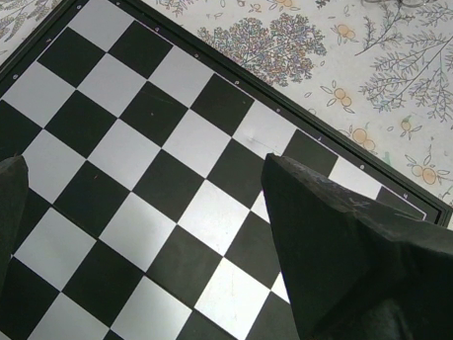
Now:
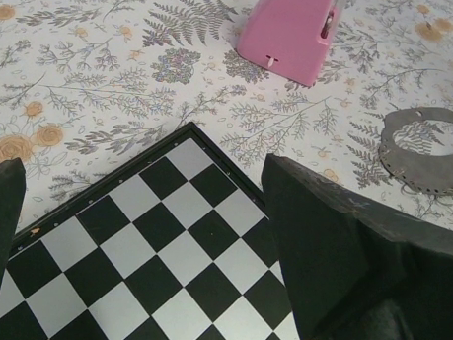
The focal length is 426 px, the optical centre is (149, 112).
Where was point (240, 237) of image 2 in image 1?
[189, 108]
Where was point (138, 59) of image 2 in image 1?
out of view
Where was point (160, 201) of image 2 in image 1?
[75, 89]
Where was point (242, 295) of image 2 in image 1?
[205, 179]
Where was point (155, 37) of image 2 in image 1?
out of view
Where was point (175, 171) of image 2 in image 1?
[86, 44]
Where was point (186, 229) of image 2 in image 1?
[117, 117]
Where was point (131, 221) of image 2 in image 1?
[43, 127]
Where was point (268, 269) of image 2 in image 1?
[231, 137]
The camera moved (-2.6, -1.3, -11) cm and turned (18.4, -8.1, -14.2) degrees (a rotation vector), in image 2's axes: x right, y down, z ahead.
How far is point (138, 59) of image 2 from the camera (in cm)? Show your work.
Same point in image 1: out of view, so can't triangulate
Depth ≈ 53.0 cm
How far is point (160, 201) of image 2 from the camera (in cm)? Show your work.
Same point in image 1: (75, 89)
Lens distortion: small
Corrected for the turn = (75, 89) rotated by (-18.4, 8.1, 14.2) degrees = (125, 216)
Parallax in x = 125 - 160 = -35 px
Pixels from centre = 125 - 149 = -24 px
Depth = (focal length · move right - pixels from centre · move ahead) / parallax = (426 · (-2.6) - (-24) · (-11)) / (-35) = (-1107.6 - 264) / (-35) = -1371.6 / (-35) = 39.2 cm
